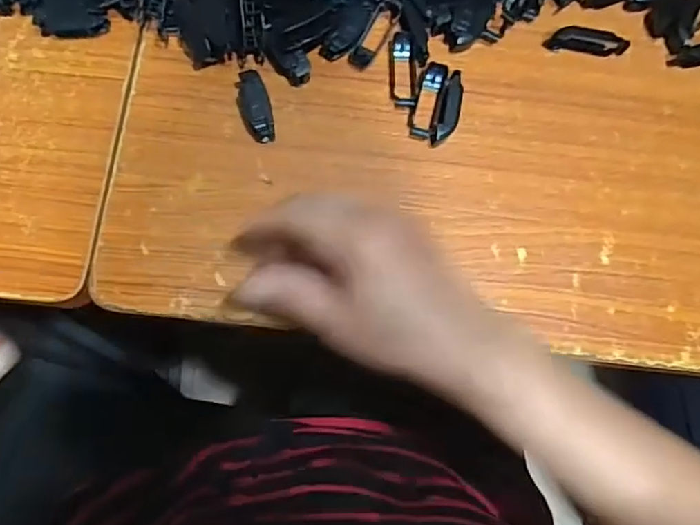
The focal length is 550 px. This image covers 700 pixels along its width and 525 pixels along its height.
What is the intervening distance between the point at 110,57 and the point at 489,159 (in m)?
0.279

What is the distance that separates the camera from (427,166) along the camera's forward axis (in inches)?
15.11

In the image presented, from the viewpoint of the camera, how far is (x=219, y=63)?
0.381 meters

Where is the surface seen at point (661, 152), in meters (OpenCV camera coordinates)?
(0.221, -0.079, 0.402)

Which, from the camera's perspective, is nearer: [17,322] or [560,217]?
[560,217]

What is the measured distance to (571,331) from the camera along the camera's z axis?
1.200 feet

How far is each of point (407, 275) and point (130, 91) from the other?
0.240 meters

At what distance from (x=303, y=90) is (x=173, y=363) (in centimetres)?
64.4

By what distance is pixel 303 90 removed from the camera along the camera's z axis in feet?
1.264

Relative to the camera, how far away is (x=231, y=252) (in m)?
0.355

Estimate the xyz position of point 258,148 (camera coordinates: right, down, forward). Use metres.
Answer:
(-0.063, -0.079, 0.370)

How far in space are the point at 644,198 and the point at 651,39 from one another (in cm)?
12.9

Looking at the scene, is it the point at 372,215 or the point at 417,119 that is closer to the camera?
the point at 372,215

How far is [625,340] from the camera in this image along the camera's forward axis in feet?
1.207

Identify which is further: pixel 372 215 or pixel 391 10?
pixel 391 10

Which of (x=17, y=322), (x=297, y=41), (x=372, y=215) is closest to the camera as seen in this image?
(x=372, y=215)

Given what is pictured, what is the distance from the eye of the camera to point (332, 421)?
45.2cm

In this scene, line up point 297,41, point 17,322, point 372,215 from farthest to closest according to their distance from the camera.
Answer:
point 17,322, point 297,41, point 372,215

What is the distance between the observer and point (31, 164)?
35.4 cm

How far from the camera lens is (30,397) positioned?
44.5cm

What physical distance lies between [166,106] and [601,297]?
320 millimetres

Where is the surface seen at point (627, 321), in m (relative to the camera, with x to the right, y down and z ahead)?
(0.178, 0.037, 0.371)
